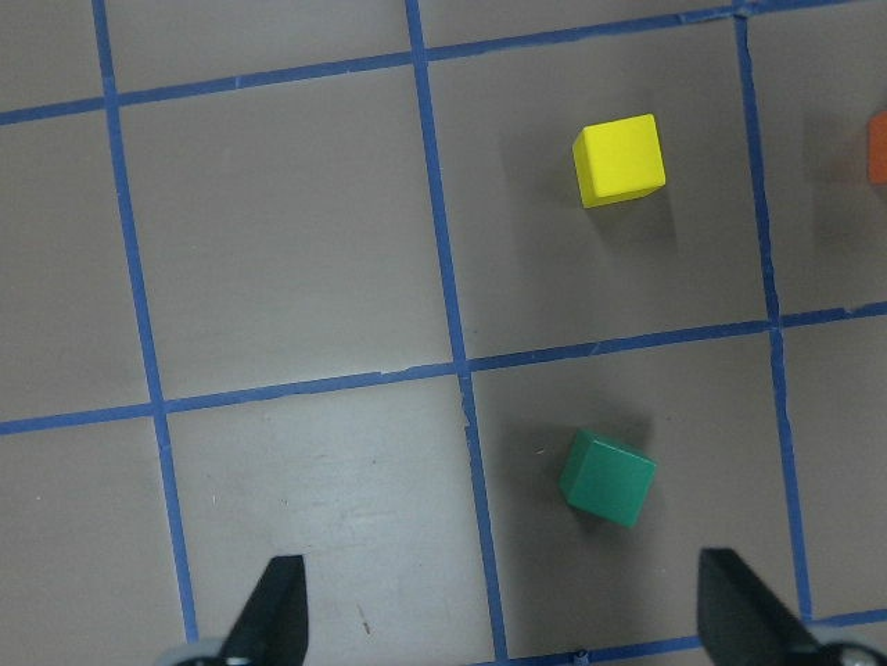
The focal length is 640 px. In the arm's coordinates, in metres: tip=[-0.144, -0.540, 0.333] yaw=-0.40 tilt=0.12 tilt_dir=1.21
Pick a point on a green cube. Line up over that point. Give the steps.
Green cube: at (609, 476)
Where the gripper would land: (469, 413)
Gap right in the picture ~ 0.095 m
Gap up in the picture ~ -0.040 m
Picture right, in the arm's axes = (cos(yaw), sin(yaw)) = (cos(-0.40), sin(-0.40)) = (0.921, -0.389)
Picture up, in the arm's axes = (-sin(yaw), cos(yaw)) = (0.389, 0.921)
Move = gap right * picture right + gap up * picture up = 0.095 * (0.921, -0.389) + (-0.040) * (0.389, 0.921) = (0.072, -0.074) m
Target = tip + move = (-0.144, -0.540) + (0.072, -0.074) = (-0.072, -0.614) m
Length of the move = sqrt(0.072**2 + (-0.074)**2) = 0.103 m
Lined up to begin with (within 0.02 m)? 0.103 >= 0.02, so no
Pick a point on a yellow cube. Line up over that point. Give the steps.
Yellow cube: at (618, 158)
Where the gripper would land: (469, 413)
Gap right in the picture ~ 0.105 m
Gap up in the picture ~ 0.178 m
Picture right, in the arm's axes = (cos(yaw), sin(yaw)) = (cos(-0.40), sin(-0.40)) = (0.921, -0.389)
Picture up, in the arm's axes = (-sin(yaw), cos(yaw)) = (0.389, 0.921)
Move = gap right * picture right + gap up * picture up = 0.105 * (0.921, -0.389) + 0.178 * (0.389, 0.921) = (0.166, 0.123) m
Target = tip + move = (-0.144, -0.540) + (0.166, 0.123) = (0.022, -0.417) m
Length of the move = sqrt(0.166**2 + 0.123**2) = 0.207 m
Lined up to begin with (within 0.02 m)? 0.207 >= 0.02, so no
